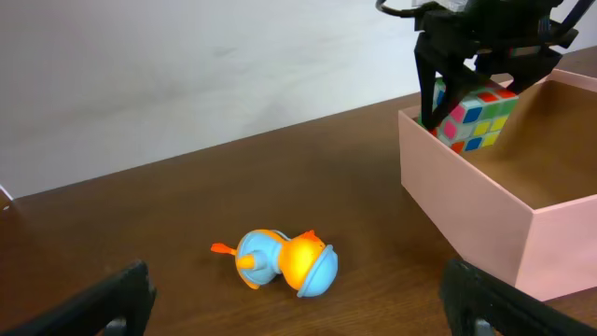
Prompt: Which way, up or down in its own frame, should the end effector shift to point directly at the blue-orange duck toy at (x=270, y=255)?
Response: To aim directly at the blue-orange duck toy at (x=270, y=255), the end effector must shift, in its own frame, down.

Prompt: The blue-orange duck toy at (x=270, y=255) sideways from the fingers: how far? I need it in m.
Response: Roughly 0.026 m left for the blue-orange duck toy at (x=270, y=255).

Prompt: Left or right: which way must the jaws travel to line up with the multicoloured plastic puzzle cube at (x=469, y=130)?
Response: Easy: right.

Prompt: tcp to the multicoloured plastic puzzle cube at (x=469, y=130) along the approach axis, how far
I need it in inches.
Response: About 8.0 in.

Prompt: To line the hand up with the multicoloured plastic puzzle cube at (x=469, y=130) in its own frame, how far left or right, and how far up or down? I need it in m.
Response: In the gripper's frame, pointing the fingers straight at the multicoloured plastic puzzle cube at (x=469, y=130) calls for a shift of 0.161 m right and 0.021 m down.

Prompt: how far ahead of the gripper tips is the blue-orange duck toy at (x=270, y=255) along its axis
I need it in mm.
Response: Estimated 143 mm.

